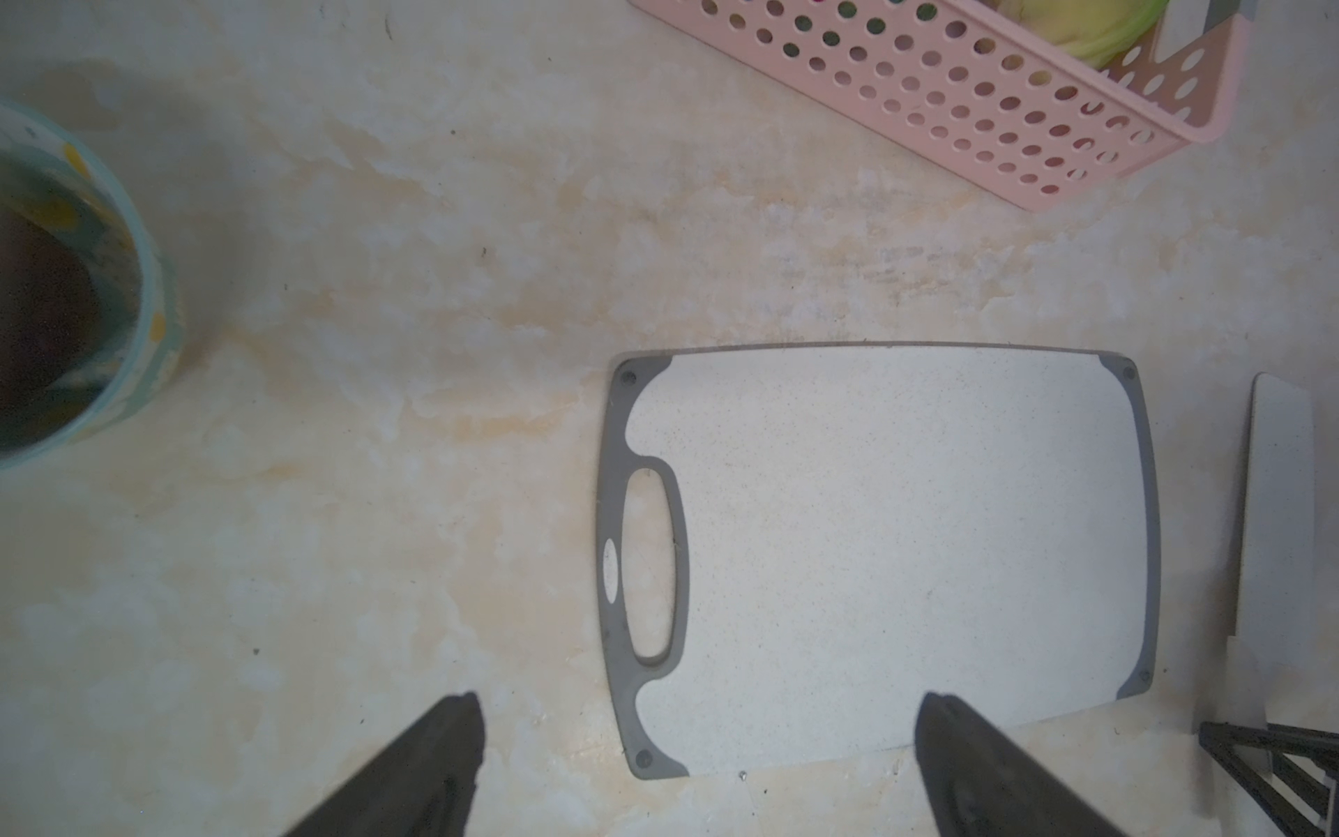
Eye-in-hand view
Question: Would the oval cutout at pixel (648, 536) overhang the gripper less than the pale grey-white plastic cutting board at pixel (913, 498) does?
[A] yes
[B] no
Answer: A

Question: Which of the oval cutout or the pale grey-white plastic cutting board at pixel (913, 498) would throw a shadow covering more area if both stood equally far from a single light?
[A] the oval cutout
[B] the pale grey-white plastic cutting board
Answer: B

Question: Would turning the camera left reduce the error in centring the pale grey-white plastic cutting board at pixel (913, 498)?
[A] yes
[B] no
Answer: B

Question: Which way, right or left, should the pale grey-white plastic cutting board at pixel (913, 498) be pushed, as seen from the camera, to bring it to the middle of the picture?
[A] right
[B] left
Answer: B

